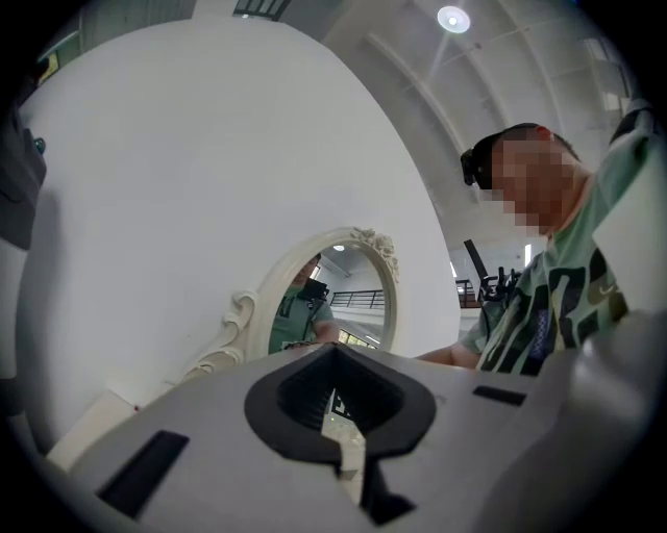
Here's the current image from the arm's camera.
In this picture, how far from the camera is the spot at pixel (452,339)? roughly 1.25 m
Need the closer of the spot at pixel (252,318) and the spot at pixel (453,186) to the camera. the spot at pixel (252,318)
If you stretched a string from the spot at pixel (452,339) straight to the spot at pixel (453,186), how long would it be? roughly 4.70 m
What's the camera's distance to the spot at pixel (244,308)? roughly 0.30 m
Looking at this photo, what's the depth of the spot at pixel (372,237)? roughly 0.55 m
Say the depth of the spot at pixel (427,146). roughly 3.39 m
